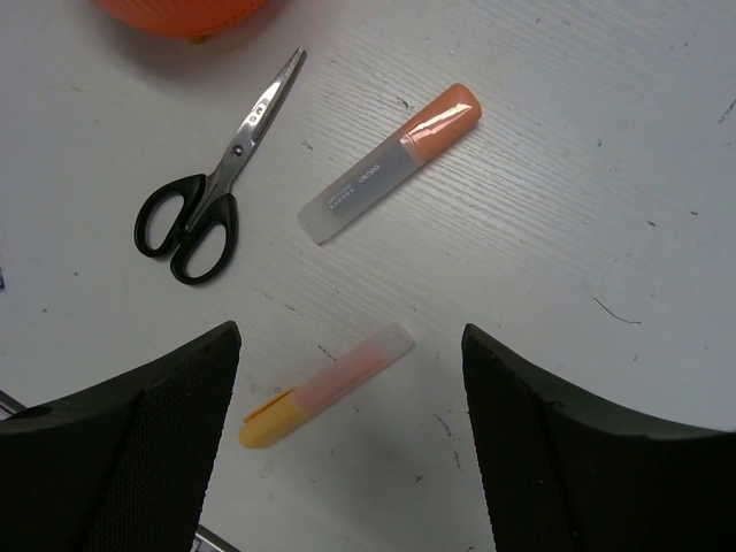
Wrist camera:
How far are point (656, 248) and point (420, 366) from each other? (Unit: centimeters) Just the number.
14.5
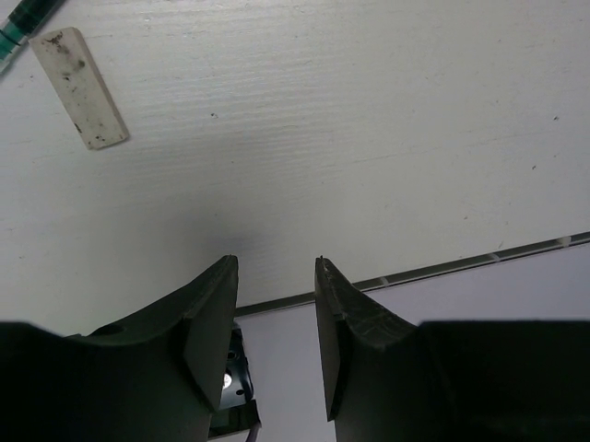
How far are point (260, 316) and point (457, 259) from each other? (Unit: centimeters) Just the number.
15.9
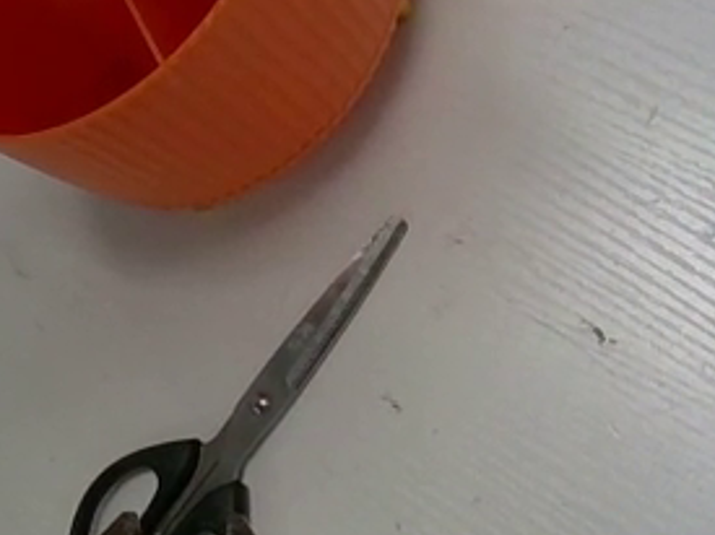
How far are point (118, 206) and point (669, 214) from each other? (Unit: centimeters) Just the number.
18.8
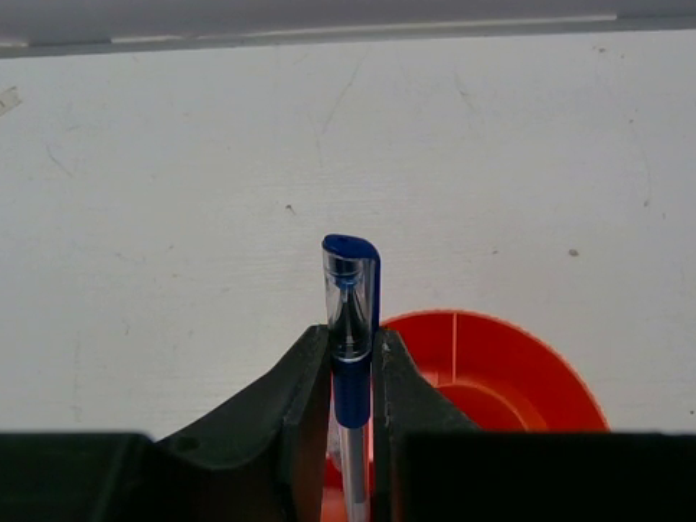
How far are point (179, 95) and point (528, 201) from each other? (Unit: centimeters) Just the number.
29.5
